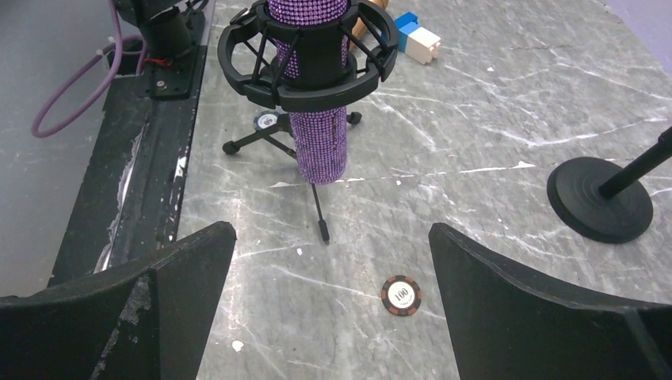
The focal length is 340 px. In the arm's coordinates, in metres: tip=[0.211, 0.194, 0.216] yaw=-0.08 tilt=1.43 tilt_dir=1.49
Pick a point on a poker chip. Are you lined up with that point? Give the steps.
Poker chip: pixel (399, 293)
Spot straight below the gripper: (333, 324)
Offset right in the image: about 0.065 m
Offset up in the image: about 0.029 m
Image right, in the arm's axes = (cos(yaw), sin(yaw)) = (cos(-0.08), sin(-0.08)) = (0.997, -0.080)
Image up, in the arm's axes = (-sin(yaw), cos(yaw)) = (0.080, 0.997)
Move = offset right * image right + offset up * image up = 0.065 * (0.997, -0.080) + 0.029 * (0.080, 0.997) = (0.067, 0.024) m
Target = tip + move = (0.211, 0.194) + (0.067, 0.024) = (0.278, 0.218) m
Length of the move = sqrt(0.067^2 + 0.024^2) = 0.071 m
Lined up (within 0.02 m)? 0.071 >= 0.02, so no
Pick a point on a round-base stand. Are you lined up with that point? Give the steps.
Round-base stand: pixel (612, 221)
Spot straight below the gripper: (333, 324)
Offset right in the image: about 0.303 m
Offset up in the image: about 0.105 m
Image right, in the arm's axes = (cos(yaw), sin(yaw)) = (cos(-0.08), sin(-0.08)) = (0.997, -0.080)
Image up, in the arm's axes = (-sin(yaw), cos(yaw)) = (0.080, 0.997)
Move = offset right * image right + offset up * image up = 0.303 * (0.997, -0.080) + 0.105 * (0.080, 0.997) = (0.310, 0.080) m
Target = tip + move = (0.211, 0.194) + (0.310, 0.080) = (0.521, 0.274) m
Length of the move = sqrt(0.310^2 + 0.080^2) = 0.320 m
Lined up (within 0.02 m)? 0.320 >= 0.02, so no
